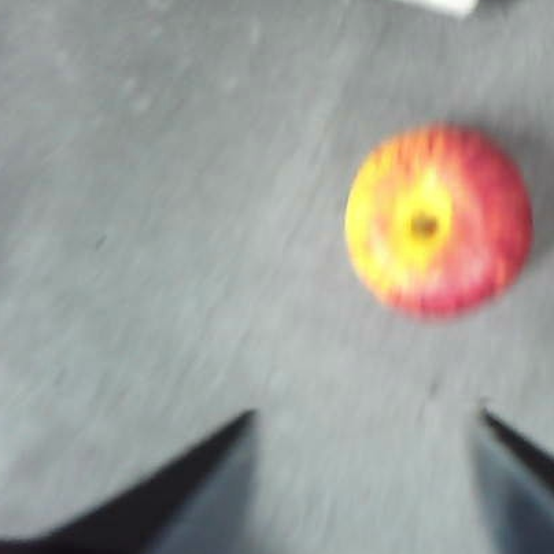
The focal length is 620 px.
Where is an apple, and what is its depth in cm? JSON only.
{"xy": [439, 214], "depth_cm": 22.5}
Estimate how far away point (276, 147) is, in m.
0.309
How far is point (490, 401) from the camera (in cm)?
27.7
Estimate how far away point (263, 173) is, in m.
0.310
